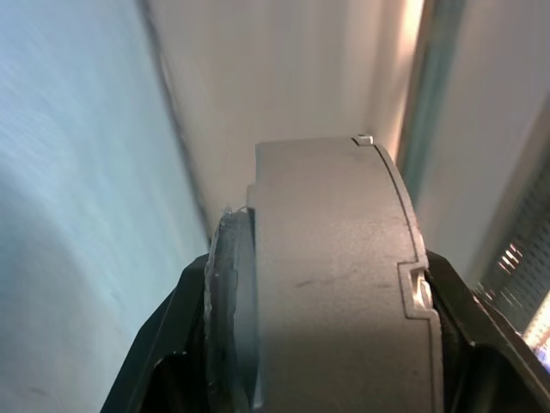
[request] Quick one: depth of the spot at <210, 293>? In millimeters, please. Reply in plain English.
[reply] Somewhere near 71 millimeters.
[request] Quick one: depth of the lid at <225, 318>? In millimeters, please. Reply in plain English.
[reply] Somewhere near 69 millimeters.
[request] Quick one: depth of the spot at <287, 265>? In millimeters, please. Reply in plain English.
[reply] Somewhere near 66 millimeters.
[request] Quick one: depth of the spot at <443, 267>? In millimeters, please. Reply in plain English.
[reply] Somewhere near 78 millimeters.
